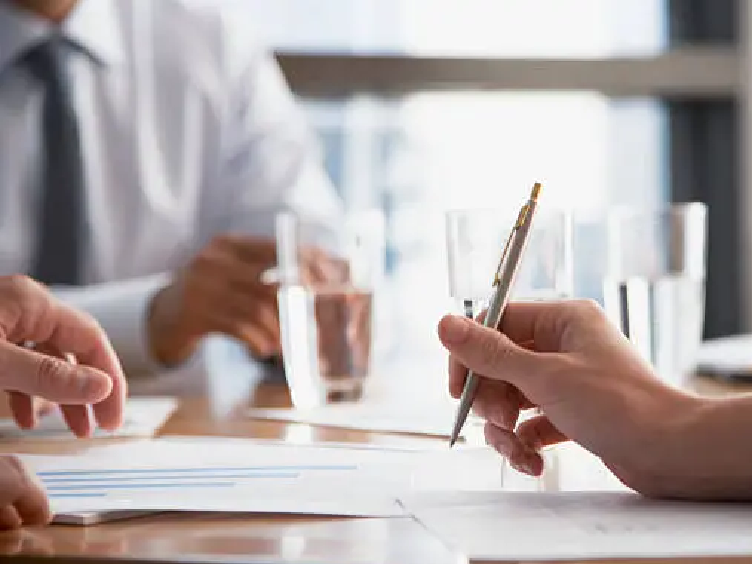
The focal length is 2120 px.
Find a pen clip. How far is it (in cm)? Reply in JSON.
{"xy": [510, 242], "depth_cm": 103.1}
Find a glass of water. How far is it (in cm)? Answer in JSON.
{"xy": [328, 306], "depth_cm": 136.3}
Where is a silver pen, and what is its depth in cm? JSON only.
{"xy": [499, 296], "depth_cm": 102.4}
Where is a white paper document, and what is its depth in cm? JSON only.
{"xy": [227, 480], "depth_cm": 101.5}
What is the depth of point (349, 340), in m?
1.374
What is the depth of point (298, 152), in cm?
196.1
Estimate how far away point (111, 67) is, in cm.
191.1
